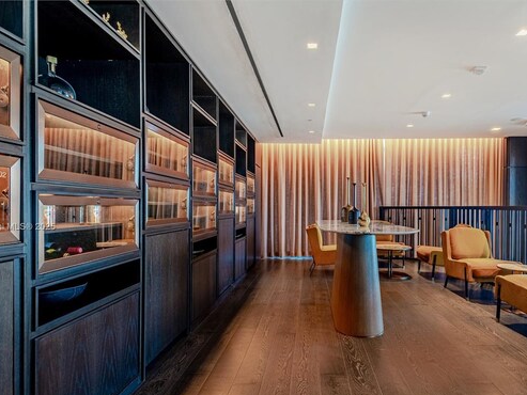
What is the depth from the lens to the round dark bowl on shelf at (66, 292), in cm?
171.5
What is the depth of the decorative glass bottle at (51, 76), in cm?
179.0
